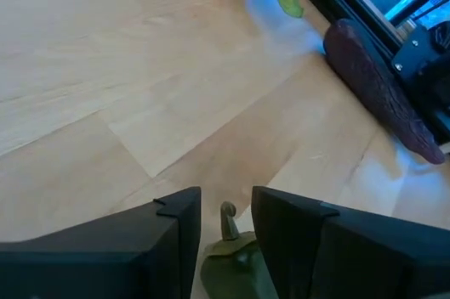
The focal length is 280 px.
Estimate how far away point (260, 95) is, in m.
0.222
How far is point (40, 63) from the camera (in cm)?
14.7
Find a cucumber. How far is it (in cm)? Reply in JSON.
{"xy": [233, 260], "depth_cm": 12.2}
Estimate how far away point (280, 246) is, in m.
0.087
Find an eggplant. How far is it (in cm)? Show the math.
Location: (381, 85)
Edge pixels: (332, 24), (415, 152)
Apparent span = √((415 - 332)² + (152 - 24)²) = 153 px
Real span ≈ 15.2 cm
Depth = focal length × real span / apparent span = 280 × 15.2 / 153 = 27.8 cm
